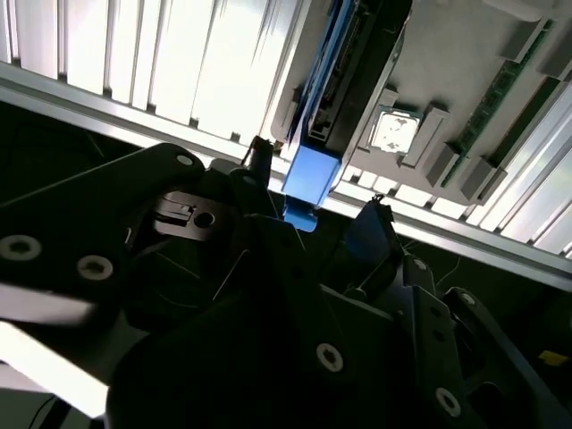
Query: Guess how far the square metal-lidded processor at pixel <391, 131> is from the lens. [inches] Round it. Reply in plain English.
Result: From where the picture was taken, the square metal-lidded processor at pixel <391, 131> is about 11 in away.
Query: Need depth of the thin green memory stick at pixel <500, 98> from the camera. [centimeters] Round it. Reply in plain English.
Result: The z-distance from the camera to the thin green memory stick at pixel <500, 98> is 26 cm.
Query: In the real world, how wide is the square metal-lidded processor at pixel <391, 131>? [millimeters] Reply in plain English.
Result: The estimated width of the square metal-lidded processor at pixel <391, 131> is 34 mm.
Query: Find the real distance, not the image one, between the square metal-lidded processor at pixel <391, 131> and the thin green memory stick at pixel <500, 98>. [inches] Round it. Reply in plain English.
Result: A straight line from the square metal-lidded processor at pixel <391, 131> to the thin green memory stick at pixel <500, 98> would be 3 in long.
